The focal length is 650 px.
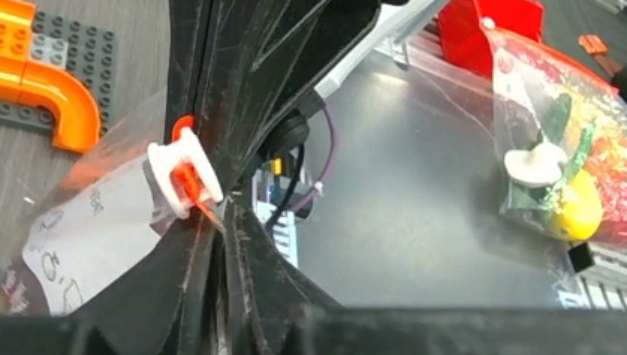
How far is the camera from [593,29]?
11.146 ft

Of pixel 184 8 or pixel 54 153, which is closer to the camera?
pixel 184 8

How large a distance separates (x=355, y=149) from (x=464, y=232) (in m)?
0.150

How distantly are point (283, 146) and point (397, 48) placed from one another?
42.7cm

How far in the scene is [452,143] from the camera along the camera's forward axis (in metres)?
0.819

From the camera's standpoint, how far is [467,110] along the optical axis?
88.0 centimetres

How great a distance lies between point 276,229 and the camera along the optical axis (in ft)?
1.921

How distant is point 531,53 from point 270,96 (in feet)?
2.528

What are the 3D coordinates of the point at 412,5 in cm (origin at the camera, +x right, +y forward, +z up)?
(6.7, 45.1, 11.9)

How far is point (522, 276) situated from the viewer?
2.457 feet

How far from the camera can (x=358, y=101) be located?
0.759 metres

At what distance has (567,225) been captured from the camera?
2.519ft

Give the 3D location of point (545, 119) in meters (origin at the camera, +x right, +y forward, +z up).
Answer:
(0.286, 0.846, 0.074)

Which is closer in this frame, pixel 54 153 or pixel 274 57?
pixel 274 57

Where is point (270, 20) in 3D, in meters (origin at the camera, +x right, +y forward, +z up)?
(-0.011, 0.157, 0.039)

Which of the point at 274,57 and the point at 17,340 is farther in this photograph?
the point at 274,57

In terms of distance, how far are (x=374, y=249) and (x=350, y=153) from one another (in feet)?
0.367

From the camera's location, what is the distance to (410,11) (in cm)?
45.6

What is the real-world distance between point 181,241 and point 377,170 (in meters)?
0.604

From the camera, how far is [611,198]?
807 millimetres

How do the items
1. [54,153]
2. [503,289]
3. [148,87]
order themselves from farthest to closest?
[503,289], [148,87], [54,153]

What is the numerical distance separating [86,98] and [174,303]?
1.507 ft

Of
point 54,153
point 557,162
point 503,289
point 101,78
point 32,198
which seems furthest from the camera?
point 557,162
